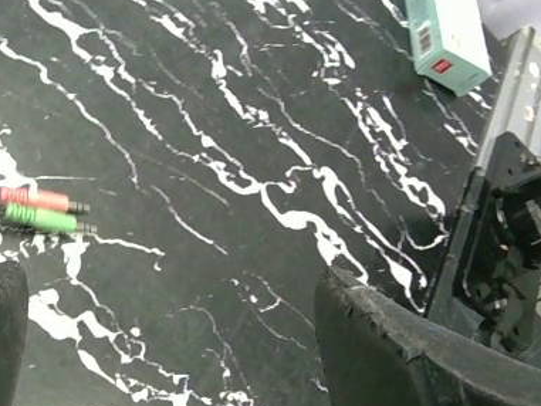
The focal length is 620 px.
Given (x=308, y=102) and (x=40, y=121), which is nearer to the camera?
(x=40, y=121)

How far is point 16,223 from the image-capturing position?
0.258 meters

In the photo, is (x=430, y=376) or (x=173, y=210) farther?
(x=173, y=210)

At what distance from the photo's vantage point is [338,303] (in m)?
0.134

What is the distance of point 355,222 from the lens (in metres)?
0.405

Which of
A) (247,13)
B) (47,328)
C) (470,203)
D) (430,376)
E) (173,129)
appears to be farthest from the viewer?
(470,203)

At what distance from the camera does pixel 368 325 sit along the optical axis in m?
0.114

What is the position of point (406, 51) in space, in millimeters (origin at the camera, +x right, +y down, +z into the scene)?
(112, -127, 536)

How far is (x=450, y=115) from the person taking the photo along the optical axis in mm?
536

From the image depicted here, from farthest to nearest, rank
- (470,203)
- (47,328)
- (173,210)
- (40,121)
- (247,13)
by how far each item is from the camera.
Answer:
1. (470,203)
2. (247,13)
3. (173,210)
4. (40,121)
5. (47,328)

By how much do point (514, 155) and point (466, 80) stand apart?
0.079 metres

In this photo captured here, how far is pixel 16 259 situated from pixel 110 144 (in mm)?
83

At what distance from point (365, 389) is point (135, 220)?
0.206m

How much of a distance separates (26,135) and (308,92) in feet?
0.688

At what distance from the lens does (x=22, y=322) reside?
0.141 m

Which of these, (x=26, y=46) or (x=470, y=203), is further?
(x=470, y=203)

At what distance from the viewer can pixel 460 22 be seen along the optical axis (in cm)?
53.8

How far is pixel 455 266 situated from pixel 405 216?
0.163 feet

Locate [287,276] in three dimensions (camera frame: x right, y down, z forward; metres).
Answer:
(0.008, 0.041, 0.350)

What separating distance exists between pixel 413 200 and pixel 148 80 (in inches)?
8.38

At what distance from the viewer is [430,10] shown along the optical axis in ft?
1.752

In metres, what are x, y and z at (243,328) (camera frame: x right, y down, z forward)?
(-0.015, 0.064, 0.316)

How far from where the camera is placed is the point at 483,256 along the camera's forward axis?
466mm
